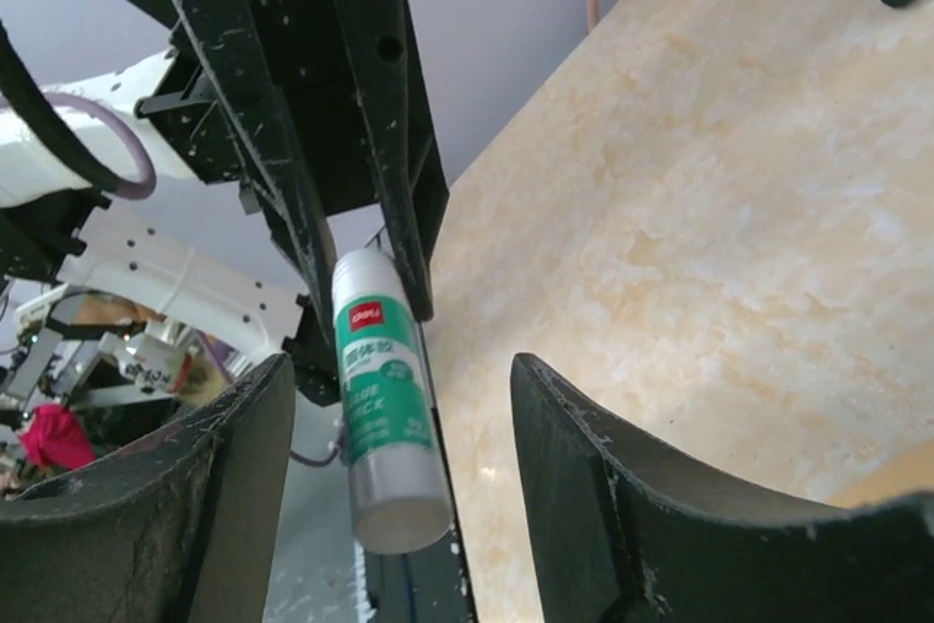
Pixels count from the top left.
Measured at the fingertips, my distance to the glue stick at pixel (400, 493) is 0.04 m.
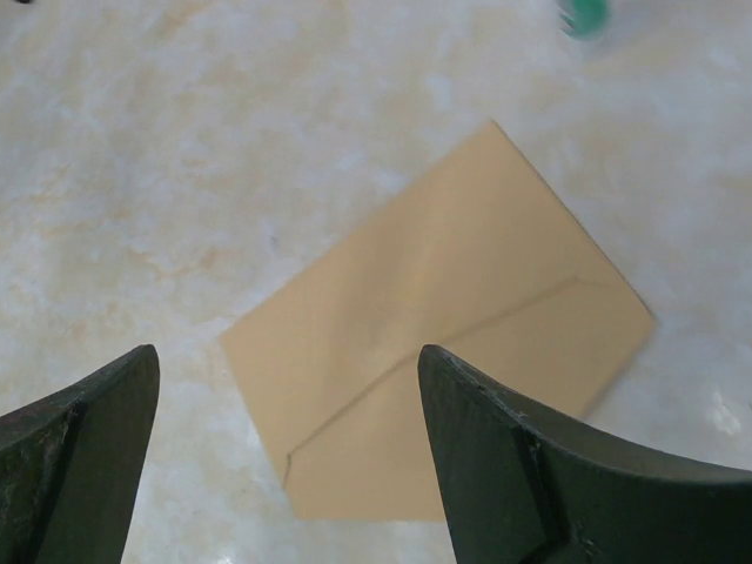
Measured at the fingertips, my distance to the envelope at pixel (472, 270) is 0.15 m.
